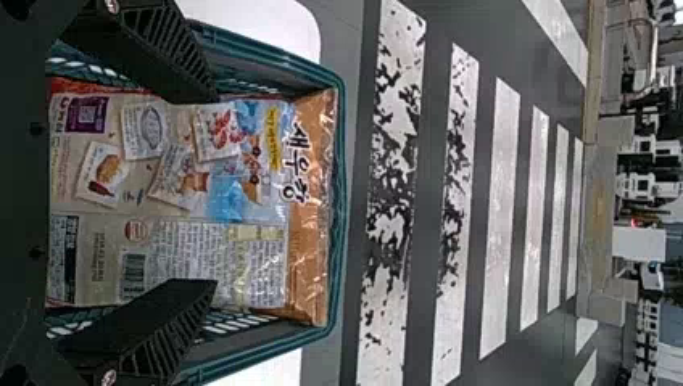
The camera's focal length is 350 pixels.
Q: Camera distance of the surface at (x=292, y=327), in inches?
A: Close to 10.6 in.
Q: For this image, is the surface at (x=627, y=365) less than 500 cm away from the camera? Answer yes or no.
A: no
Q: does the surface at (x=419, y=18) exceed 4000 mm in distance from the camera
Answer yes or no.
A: no
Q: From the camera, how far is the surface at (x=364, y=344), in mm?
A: Roughly 1718 mm.
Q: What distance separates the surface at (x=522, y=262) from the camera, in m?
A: Estimated at 3.367 m.
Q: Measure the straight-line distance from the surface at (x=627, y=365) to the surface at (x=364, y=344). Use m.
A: It's about 12.967 m.
